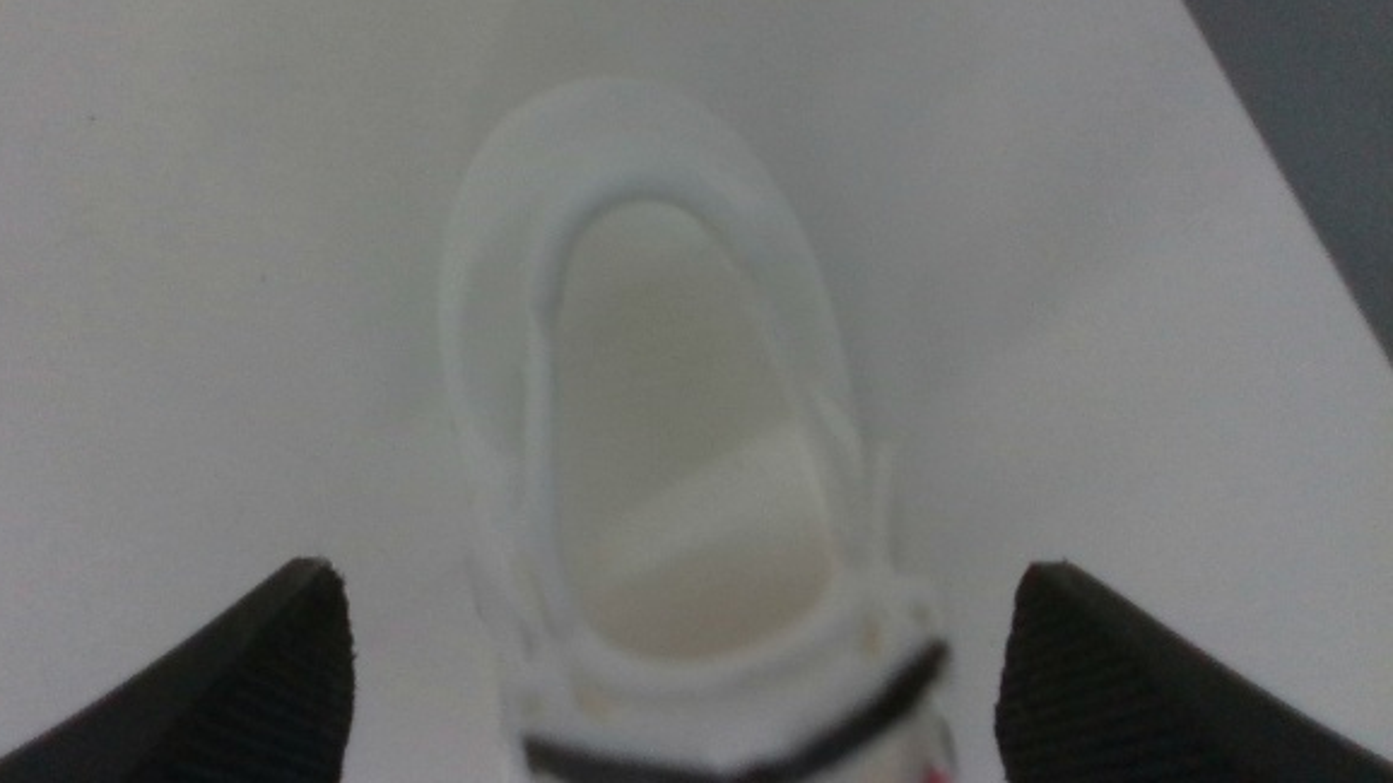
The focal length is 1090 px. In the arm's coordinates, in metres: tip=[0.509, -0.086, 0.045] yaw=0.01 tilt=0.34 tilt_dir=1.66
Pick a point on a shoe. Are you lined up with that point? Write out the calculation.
Shoe: pixel (659, 401)
Where the gripper would land: (677, 568)
Gap right in the picture ≈ -0.003 m
Gap up in the picture ≈ 0.024 m
Picture right, in the arm's axes = (cos(yaw), sin(yaw)) = (cos(0.01), sin(0.01)) = (1.000, 0.010)
Picture up, in the arm's axes = (-sin(yaw), cos(yaw)) = (-0.010, 1.000)
Move = gap right × picture right + gap up × picture up = -0.003 × (1.000, 0.010) + 0.024 × (-0.010, 1.000) = (-0.003, 0.024) m
New position = tip + move = (0.509, -0.086) + (-0.003, 0.024) = (0.506, -0.062) m
Length of the move = √((-0.003)² + 0.024²) = 0.024 m
Lined up (within 0.02 m)? 0.024 ≥ 0.02, so no
